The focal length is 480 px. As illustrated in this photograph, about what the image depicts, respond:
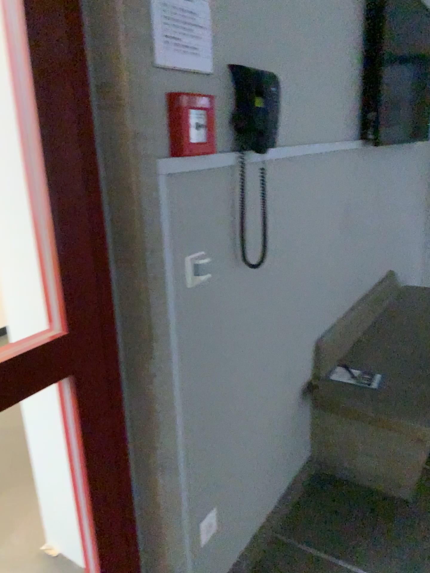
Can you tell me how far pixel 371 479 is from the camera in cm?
201

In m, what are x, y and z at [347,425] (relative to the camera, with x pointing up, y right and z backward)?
(-0.62, 0.57, -2.03)

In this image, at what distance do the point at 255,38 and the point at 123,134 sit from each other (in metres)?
0.68

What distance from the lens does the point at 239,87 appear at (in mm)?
1235

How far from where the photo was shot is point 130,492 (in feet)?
3.93

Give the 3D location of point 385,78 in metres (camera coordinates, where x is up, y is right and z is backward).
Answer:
(1.52, 1.29, -3.60)

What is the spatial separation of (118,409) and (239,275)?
0.57 metres

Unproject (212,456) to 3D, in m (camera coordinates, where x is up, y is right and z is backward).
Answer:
(-0.55, 0.00, -1.48)

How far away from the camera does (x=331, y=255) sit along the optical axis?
2.25 m

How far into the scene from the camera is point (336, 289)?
2.37 m

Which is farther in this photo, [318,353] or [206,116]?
[318,353]

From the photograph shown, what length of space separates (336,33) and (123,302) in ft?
5.07

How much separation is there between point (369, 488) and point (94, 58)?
193 cm

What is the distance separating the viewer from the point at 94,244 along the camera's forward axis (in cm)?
99

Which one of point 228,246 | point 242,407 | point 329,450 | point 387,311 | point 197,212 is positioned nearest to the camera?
point 197,212

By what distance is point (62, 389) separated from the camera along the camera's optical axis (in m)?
1.02

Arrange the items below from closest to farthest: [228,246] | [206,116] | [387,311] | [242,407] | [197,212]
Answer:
[206,116] < [197,212] < [228,246] < [242,407] < [387,311]

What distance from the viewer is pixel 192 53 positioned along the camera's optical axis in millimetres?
1119

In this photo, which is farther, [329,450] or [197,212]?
[329,450]

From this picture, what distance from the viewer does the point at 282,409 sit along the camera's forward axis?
192 cm

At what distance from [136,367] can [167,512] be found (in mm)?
445

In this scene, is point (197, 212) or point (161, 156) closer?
point (161, 156)

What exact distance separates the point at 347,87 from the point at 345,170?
369 millimetres
